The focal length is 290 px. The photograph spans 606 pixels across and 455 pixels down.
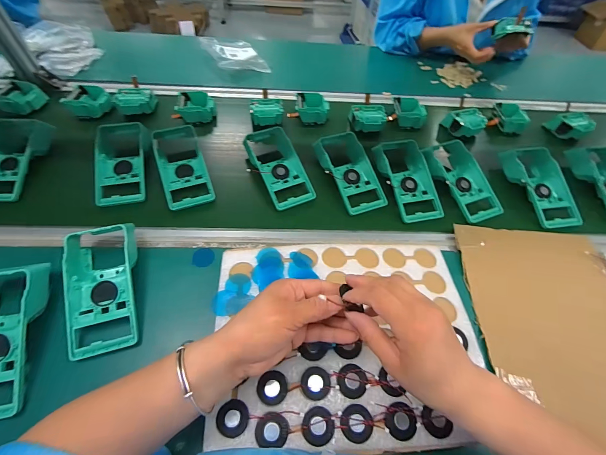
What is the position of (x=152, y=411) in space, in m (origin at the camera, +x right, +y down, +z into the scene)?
(-0.124, 0.152, 0.243)

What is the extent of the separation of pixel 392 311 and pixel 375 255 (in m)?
0.201

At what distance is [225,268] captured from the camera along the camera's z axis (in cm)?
40.9

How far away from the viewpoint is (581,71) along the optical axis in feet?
3.469

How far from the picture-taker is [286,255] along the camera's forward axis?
0.418m

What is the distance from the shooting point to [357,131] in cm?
69.5

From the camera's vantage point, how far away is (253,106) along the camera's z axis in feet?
2.193

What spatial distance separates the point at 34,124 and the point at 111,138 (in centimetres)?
15.3

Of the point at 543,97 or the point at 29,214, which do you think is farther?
the point at 543,97

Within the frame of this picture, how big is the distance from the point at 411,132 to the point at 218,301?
2.029ft

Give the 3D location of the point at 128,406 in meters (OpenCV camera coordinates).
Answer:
(-0.145, 0.149, 0.245)

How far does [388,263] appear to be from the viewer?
1.392ft

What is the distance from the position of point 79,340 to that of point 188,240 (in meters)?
0.196

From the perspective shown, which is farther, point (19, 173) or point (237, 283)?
point (19, 173)

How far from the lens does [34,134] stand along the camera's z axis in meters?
0.579

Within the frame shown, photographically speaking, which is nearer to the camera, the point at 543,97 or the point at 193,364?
the point at 193,364

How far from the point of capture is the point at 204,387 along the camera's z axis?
0.243m

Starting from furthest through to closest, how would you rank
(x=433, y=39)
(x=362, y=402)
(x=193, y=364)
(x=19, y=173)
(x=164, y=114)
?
(x=433, y=39), (x=164, y=114), (x=19, y=173), (x=362, y=402), (x=193, y=364)

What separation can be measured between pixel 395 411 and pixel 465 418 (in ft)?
0.355

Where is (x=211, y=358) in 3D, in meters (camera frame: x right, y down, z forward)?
(-0.075, 0.107, 0.241)

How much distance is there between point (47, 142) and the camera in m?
0.604

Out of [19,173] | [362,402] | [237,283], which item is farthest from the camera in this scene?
[19,173]

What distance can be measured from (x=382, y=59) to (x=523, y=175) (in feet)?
1.969
